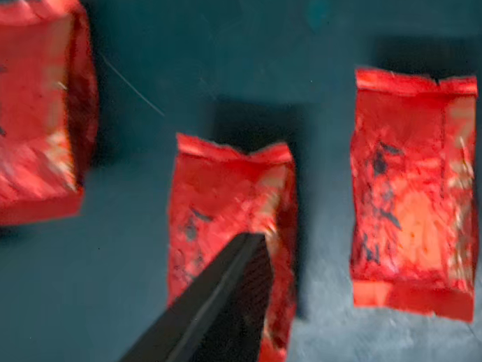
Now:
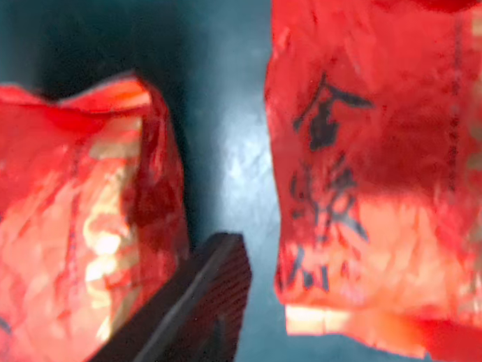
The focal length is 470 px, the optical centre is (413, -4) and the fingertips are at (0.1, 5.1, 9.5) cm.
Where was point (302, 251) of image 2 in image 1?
[366, 235]
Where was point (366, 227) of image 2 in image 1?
[399, 220]
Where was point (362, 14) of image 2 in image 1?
[398, 108]
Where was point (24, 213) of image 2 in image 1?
[225, 217]
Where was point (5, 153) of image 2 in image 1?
[217, 184]
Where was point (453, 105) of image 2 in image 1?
[442, 153]
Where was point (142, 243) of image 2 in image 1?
[280, 239]
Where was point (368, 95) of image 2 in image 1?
[402, 149]
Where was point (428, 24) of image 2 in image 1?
[429, 113]
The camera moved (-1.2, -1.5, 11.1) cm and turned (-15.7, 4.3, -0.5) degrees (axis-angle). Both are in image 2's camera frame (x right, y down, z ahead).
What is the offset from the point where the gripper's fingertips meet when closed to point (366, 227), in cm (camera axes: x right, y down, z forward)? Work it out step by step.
Same point in image 1: (399, 220)
Lens distortion: small, but non-square pixels can throw off triangulation
Estimated depth ≈ 9.2 cm
Right of the camera ≈ -0.9 cm
Down from the camera ≈ 4.2 cm
Offset = (right, down, depth) - fingertips = (-0.9, 4.2, 9.2) - (0.1, 5.1, 9.5) = (-1.0, -0.9, -0.3) cm
Between the fingers? yes
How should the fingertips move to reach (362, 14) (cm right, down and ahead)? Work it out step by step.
Same point in image 1: (398, 108)
Lens distortion: small, but non-square pixels can throw off triangulation
Estimated depth ≈ 9.2 cm
Right of the camera = (x - centre x) · depth / focal length = (362 - 413) · 9.2 / 470 = -1.0 cm
Down from the camera = (y - centre y) · depth / focal length = (14 - (-4)) · 9.2 / 470 = 0.4 cm
Offset = (right, down, depth) - fingertips = (-1.0, 0.4, 9.2) - (0.1, 5.1, 9.5) = (-1.1, -4.7, -0.3) cm
Between the fingers? no
